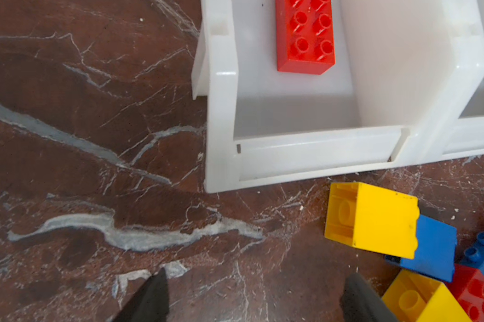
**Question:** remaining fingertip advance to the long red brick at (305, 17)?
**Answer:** Roughly 13.1 cm

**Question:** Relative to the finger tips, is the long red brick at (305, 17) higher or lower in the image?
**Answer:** Higher

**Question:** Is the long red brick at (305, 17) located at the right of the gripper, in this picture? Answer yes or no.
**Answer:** Yes

